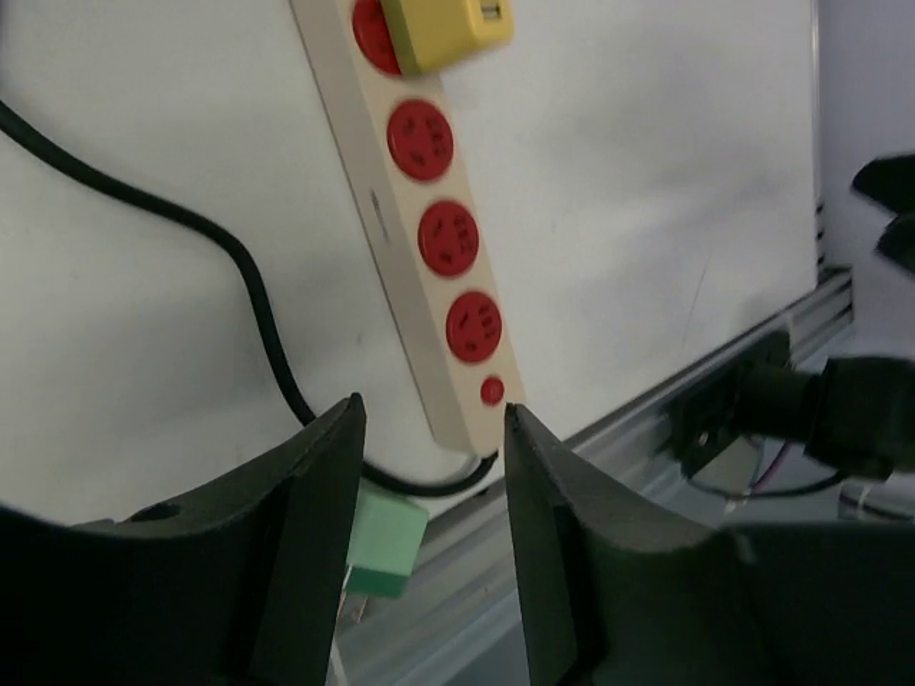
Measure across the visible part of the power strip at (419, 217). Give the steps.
Physical size ≈ 5.3 cm
Opposite edges: (366, 235), (472, 201)
Size in the image = sqrt((472 - 366)^2 + (235 - 201)^2) = 111 px
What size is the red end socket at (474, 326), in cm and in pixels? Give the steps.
Physical size ≈ 3.5 cm
Opposite edges: (474, 292), (474, 363)
Size in the image = 363 - 292 = 71 px
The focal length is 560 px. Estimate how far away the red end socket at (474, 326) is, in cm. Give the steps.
Depth = focal length * physical size / size in the image = 560 * 3.5 / 71 = 27.6 cm
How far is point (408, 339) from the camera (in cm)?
28.1
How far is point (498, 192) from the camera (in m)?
0.314
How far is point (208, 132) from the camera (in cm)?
22.0
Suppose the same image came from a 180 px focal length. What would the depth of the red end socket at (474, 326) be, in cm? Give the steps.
Depth = focal length * physical size / size in the image = 180 * 3.5 / 71 = 8.9 cm
